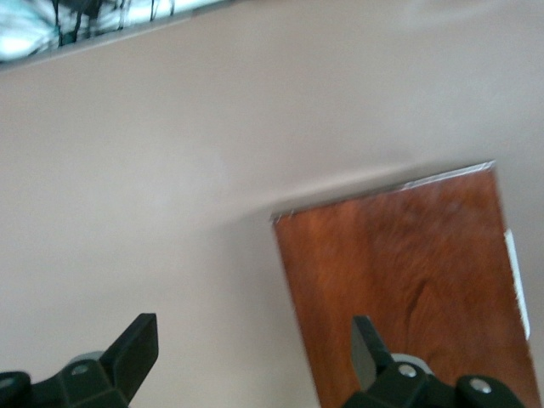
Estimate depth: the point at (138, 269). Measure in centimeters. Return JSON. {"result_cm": 61.8}
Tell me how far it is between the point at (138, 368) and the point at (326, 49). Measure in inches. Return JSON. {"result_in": 22.3}
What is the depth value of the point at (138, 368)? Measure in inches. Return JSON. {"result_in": 5.1}
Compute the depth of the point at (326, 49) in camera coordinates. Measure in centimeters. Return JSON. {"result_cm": 56.3}
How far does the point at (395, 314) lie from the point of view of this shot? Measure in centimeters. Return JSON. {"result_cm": 38.5}
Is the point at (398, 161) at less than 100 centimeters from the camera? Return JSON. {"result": true}
